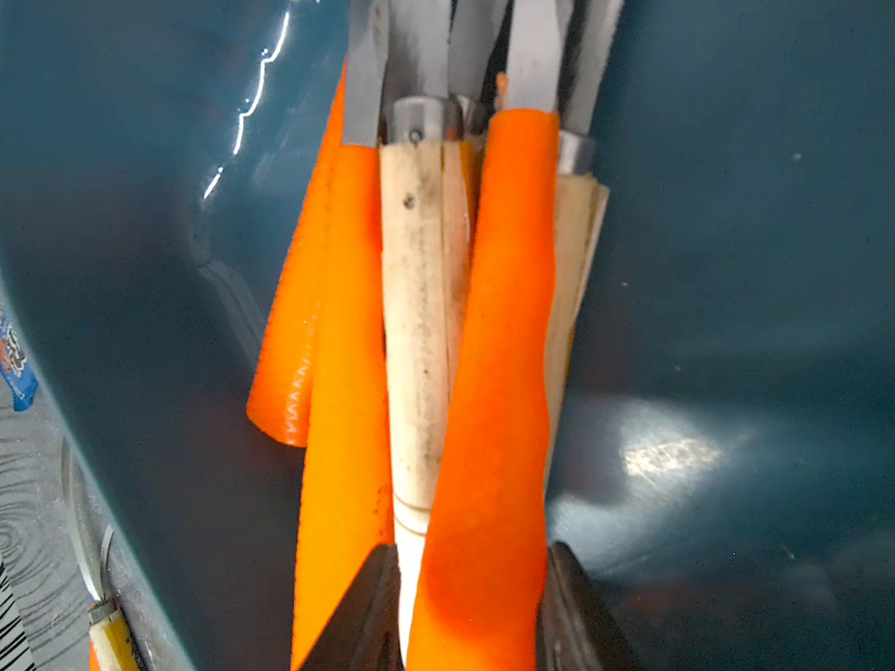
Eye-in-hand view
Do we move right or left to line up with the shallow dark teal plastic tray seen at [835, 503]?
Should be right.

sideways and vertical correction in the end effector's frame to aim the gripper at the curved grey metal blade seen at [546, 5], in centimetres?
The sideways and vertical offset from the gripper's axis to the curved grey metal blade seen at [546, 5] is 1.4 centimetres right and 9.9 centimetres up.

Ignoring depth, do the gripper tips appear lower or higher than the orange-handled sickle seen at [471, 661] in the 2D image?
The gripper tips are higher in the 2D image.

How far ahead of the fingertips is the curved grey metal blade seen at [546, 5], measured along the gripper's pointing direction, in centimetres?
4.2 centimetres forward.

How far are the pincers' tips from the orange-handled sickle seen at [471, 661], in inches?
approx 0.6 inches

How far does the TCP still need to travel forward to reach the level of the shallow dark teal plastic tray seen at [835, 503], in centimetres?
The shallow dark teal plastic tray seen at [835, 503] is 1.1 centimetres ahead.

